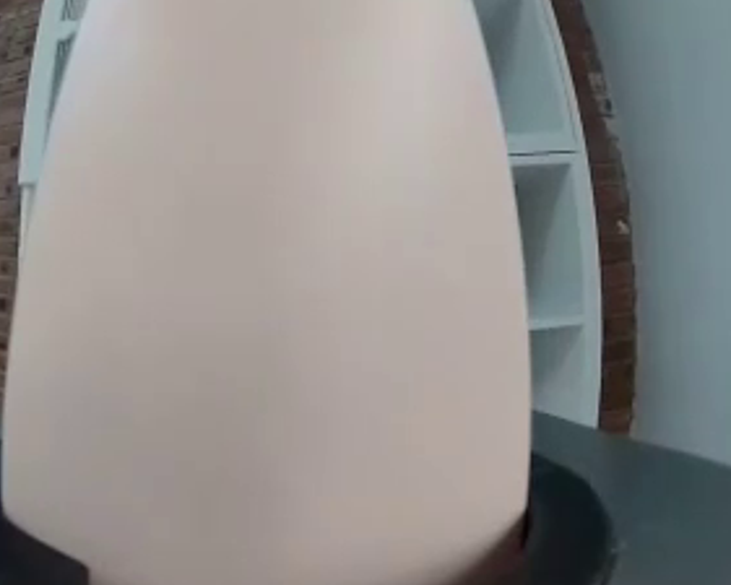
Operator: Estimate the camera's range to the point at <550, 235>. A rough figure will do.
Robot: approx. 67 cm
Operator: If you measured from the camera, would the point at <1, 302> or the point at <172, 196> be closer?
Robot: the point at <172, 196>
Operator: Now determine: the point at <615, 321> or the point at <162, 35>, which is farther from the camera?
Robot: the point at <615, 321>
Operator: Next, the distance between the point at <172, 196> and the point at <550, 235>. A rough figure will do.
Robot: approx. 72 cm
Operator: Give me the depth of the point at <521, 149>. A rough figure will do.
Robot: approx. 57 cm
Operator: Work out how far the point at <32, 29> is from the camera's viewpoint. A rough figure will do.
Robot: approx. 77 cm
